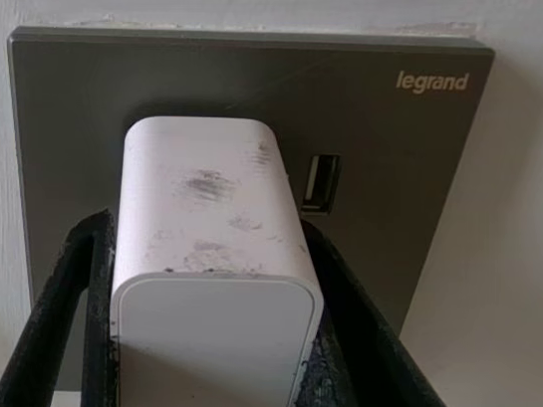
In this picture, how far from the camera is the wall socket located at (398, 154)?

Approximately 5.3 inches.

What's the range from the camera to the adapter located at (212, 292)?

Approximately 3.6 inches.

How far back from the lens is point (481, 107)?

Approximately 5.6 inches.

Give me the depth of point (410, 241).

Approximately 5.8 inches.

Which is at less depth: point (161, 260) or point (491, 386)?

Point (161, 260).

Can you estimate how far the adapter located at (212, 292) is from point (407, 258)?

Approximately 2.7 inches.

